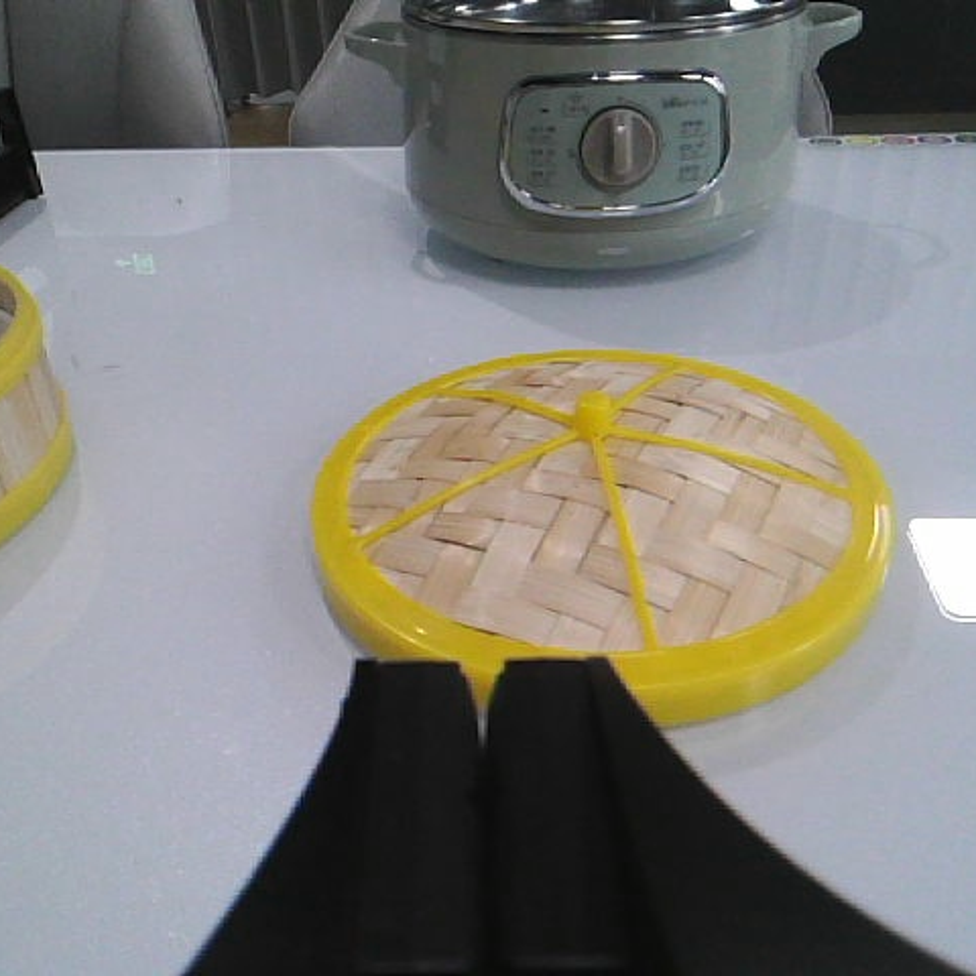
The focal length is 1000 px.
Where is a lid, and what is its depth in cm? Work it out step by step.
Location: (600, 531)
Opposite edges: (315, 481), (882, 576)
Apparent size = sqrt((882 - 315)**2 + (576 - 481)**2) = 575 px
Physical size ~ 21.1 cm
Distance = focal length * physical size / apparent size = 1000 * 21.1 / 575 = 36.7 cm
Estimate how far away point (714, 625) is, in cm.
31.8
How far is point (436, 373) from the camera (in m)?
0.513
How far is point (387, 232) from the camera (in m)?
0.685
